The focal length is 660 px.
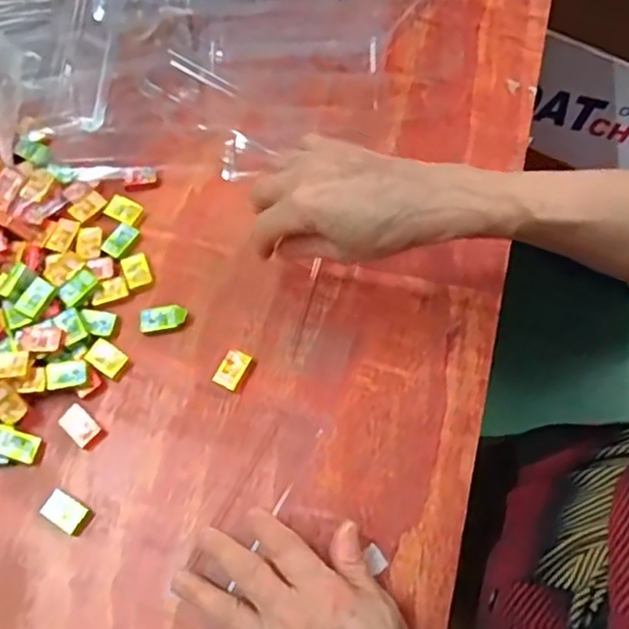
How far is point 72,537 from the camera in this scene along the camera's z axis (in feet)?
1.314

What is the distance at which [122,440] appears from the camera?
1.394 feet

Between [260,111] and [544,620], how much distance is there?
0.396m

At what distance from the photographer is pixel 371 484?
0.405m

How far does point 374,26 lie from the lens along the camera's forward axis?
535 millimetres

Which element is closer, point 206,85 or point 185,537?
point 185,537

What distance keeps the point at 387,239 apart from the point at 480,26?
0.941 ft

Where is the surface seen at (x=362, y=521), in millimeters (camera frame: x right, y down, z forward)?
(28, 124, 398)

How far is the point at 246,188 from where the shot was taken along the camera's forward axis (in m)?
0.494

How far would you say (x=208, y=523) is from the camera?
1.306ft

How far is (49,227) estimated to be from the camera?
1.565 feet

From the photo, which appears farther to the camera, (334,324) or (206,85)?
(206,85)

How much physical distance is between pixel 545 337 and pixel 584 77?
0.407 metres

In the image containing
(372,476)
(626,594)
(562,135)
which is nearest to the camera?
(626,594)

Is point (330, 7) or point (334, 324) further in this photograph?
point (330, 7)

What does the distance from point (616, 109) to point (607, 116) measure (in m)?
0.016

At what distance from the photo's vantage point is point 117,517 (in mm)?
403

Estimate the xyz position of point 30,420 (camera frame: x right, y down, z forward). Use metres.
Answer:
(-0.186, 0.069, 0.435)

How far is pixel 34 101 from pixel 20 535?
1.027 feet

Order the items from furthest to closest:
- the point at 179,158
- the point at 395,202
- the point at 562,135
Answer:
the point at 562,135
the point at 179,158
the point at 395,202

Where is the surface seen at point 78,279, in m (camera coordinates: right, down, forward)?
(-0.161, -0.024, 0.452)

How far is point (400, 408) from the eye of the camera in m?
0.426

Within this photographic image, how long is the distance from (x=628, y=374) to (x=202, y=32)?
88.4cm
